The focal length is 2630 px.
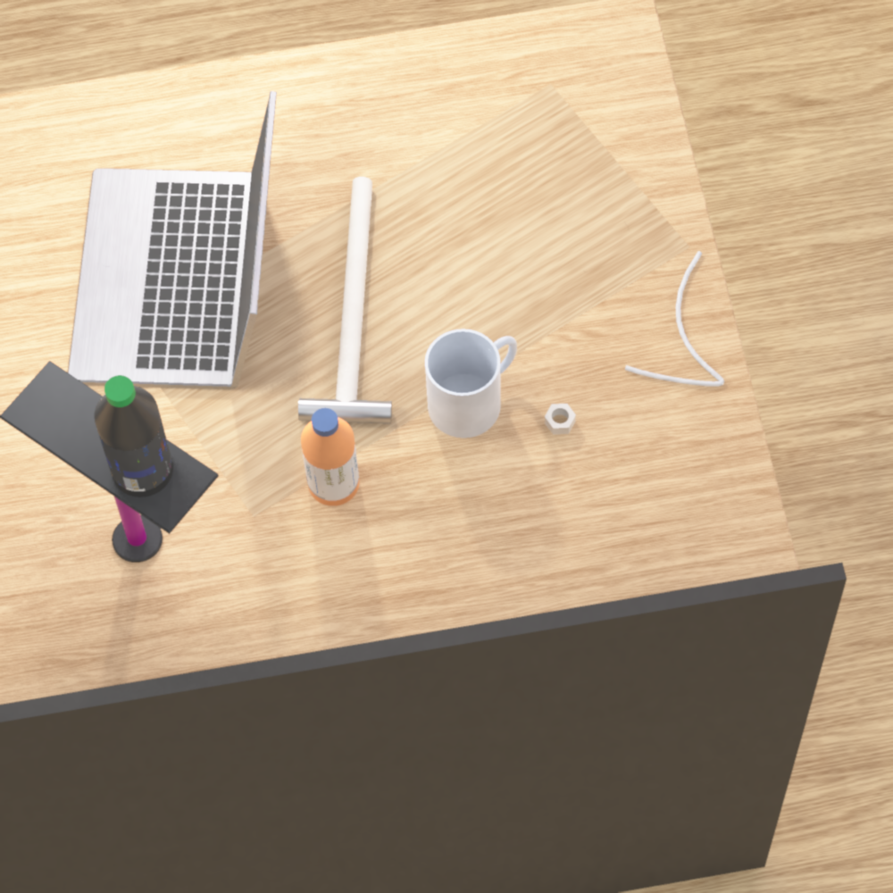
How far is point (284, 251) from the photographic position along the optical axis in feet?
10.65

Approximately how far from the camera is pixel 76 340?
10.446 feet

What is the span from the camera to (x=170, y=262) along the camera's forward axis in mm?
3228

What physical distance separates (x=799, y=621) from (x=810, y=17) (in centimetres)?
175.4

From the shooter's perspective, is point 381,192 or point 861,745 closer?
point 381,192

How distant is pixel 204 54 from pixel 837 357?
1.17 meters

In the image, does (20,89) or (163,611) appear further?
(20,89)

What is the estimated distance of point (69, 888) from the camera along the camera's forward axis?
330.5cm

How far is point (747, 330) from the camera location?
13.575ft

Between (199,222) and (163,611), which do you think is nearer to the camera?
(163,611)

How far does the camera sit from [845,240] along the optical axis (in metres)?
4.21

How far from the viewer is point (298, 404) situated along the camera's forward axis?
3.12 metres

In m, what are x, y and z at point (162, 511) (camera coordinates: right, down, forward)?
(-0.303, 0.069, 2.815)

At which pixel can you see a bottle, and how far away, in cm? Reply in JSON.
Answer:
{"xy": [329, 458], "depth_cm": 298.5}

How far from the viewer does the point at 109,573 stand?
305.9cm

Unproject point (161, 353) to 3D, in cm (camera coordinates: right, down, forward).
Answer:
(-34.4, -11.3, 317.3)

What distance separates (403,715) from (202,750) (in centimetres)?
22.9

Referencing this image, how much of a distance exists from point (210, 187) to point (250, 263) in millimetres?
235
